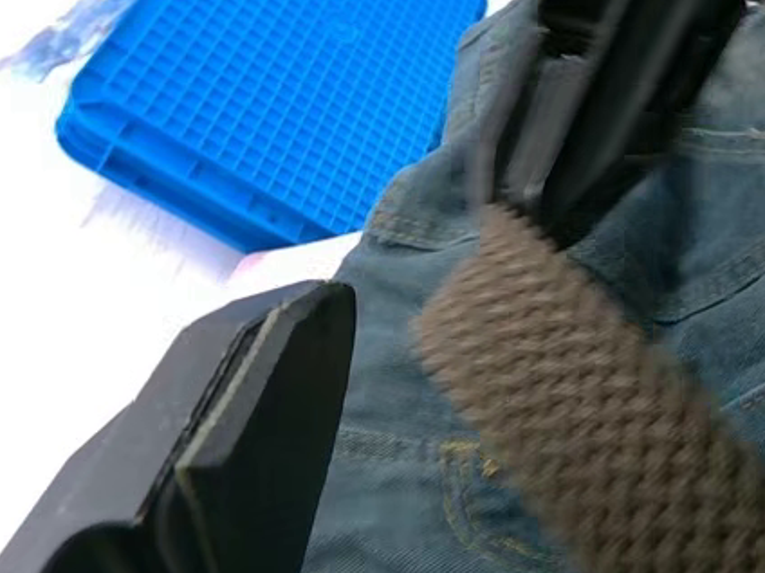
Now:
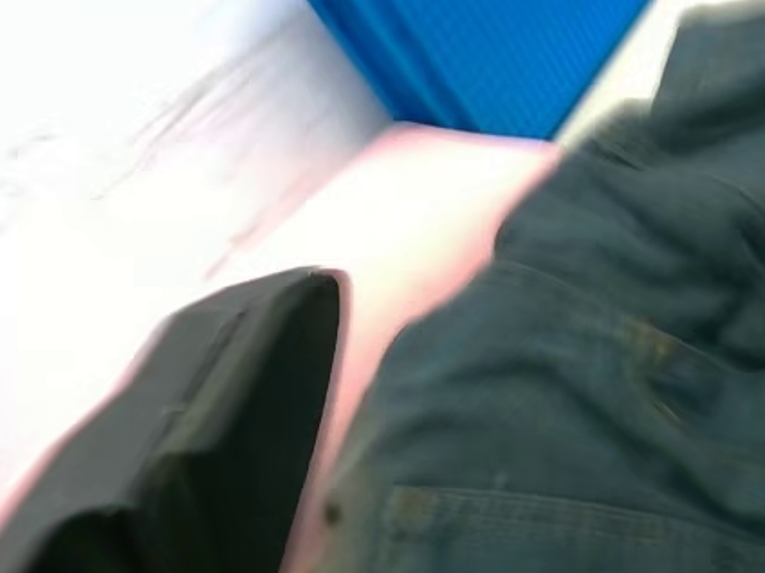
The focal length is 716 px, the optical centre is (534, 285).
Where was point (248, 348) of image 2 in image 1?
on the gripper
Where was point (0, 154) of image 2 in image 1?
out of view
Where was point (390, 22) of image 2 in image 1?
[187, 161]
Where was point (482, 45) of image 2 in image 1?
[298, 146]
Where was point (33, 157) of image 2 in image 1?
out of view
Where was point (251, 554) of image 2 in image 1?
on the gripper
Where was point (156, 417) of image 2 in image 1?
on the gripper
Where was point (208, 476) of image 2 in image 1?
on the gripper
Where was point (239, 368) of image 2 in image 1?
on the gripper
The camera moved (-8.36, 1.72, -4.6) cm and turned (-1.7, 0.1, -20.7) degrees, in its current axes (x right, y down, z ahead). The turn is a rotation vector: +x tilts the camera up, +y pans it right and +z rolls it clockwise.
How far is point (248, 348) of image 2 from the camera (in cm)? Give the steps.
In image 1: it moves with the camera, so can't triangulate
Depth by eye: about 6.8 cm
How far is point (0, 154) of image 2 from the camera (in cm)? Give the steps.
In image 1: out of view, so can't triangulate
Depth by eye: about 42.7 cm
